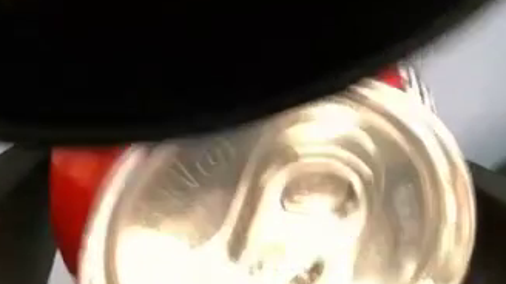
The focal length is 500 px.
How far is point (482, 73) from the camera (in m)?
0.16
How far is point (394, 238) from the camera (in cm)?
7.8
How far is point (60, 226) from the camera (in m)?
0.08
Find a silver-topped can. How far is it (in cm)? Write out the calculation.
Location: (272, 224)
Opposite edges: (90, 213), (474, 213)
Size in the image = 474 - 90 = 384 px
Actual size ≈ 5.8 cm
Distance from the camera = focal length · actual size / size in the image = 500 · 5.8 / 384 = 7.6 cm
